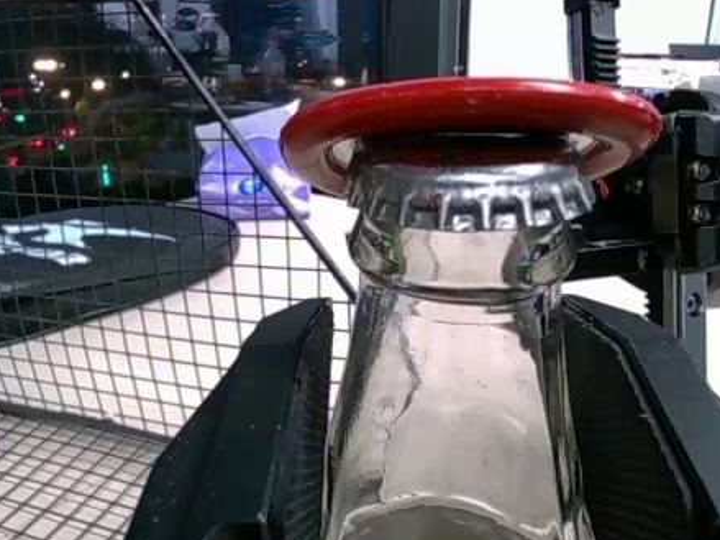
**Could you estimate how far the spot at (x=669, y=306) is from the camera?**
16.0 cm.

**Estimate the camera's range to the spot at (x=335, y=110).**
7.4 cm.

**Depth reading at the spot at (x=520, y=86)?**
6.8 cm.

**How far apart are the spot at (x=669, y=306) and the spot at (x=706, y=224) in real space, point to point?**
2.2 cm.

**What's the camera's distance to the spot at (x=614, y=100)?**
7.0 cm.

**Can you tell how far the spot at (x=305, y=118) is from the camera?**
7.8 cm.

